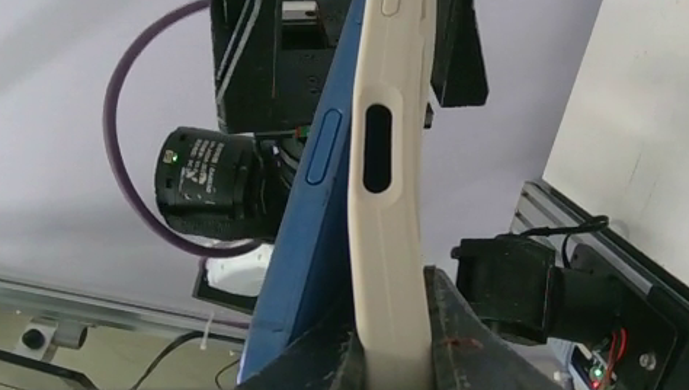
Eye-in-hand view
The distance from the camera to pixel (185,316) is 0.823 meters.
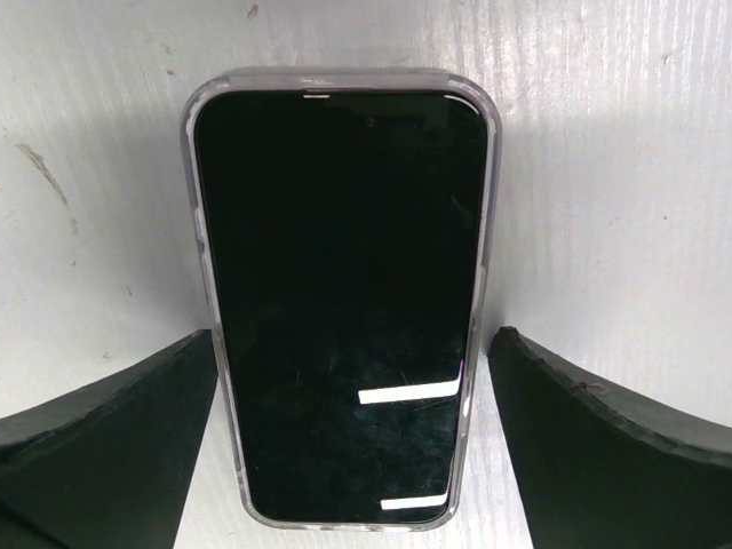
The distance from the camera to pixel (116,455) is 0.087 meters.
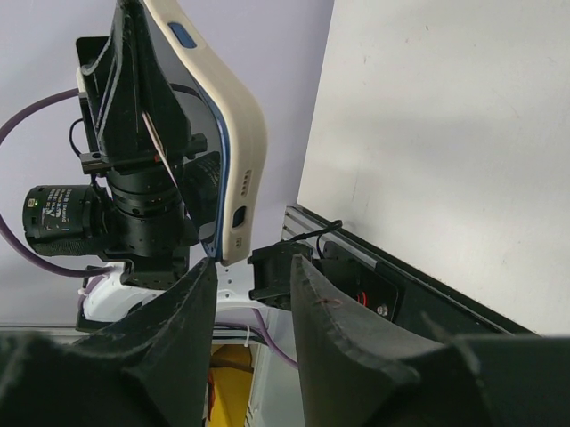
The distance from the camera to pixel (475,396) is 0.032 meters.
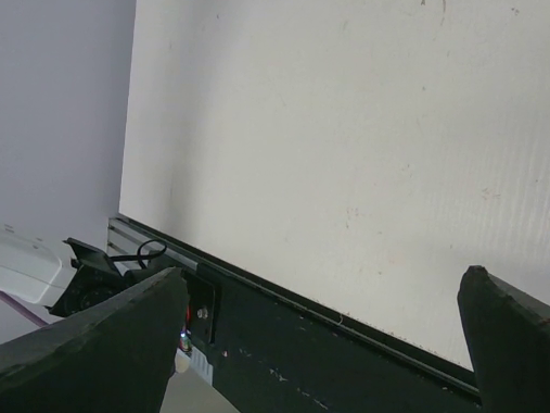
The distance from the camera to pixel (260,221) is 0.469 meters.
